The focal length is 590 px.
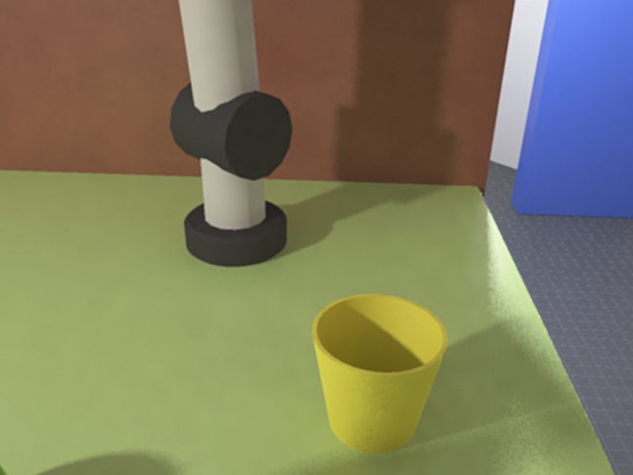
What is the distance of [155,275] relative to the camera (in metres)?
0.613

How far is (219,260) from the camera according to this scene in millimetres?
624

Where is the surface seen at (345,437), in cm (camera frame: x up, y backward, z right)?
(-13.9, -41.2, 2.0)

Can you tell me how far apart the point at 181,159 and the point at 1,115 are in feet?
0.852

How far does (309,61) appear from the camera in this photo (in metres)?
0.772

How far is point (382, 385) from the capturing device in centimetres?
36.7

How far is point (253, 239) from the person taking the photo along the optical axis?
0.619 metres

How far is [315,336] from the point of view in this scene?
1.293 ft

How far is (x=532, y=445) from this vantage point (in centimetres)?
42.1

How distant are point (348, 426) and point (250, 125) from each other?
11.93 inches

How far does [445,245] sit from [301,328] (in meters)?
0.230

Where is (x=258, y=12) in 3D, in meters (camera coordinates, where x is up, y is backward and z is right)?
(0.285, -0.748, -0.073)

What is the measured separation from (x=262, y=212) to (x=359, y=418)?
311 mm

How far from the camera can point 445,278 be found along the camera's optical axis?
61.8cm

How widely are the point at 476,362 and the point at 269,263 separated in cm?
24.5

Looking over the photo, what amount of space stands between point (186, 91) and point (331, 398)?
0.360 m

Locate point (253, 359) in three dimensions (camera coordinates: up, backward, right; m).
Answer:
(-0.103, -0.497, -0.053)

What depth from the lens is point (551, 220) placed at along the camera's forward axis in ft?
9.031
